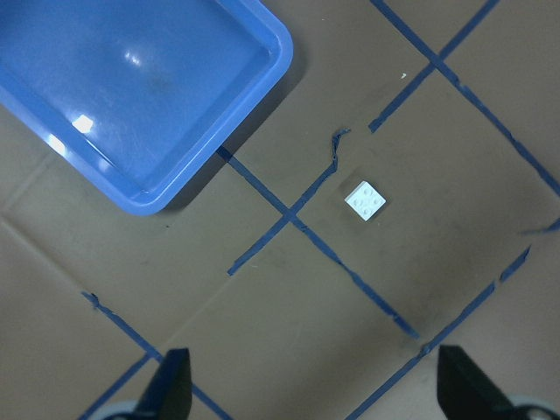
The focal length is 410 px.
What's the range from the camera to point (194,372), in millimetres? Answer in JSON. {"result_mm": 498}
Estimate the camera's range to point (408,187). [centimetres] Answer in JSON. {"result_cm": 47.0}
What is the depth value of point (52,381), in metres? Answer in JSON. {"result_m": 0.499}
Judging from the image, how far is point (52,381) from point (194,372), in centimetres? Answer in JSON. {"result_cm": 17.7}
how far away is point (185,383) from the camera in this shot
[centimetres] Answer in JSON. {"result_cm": 13.8}
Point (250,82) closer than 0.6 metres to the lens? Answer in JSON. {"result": true}
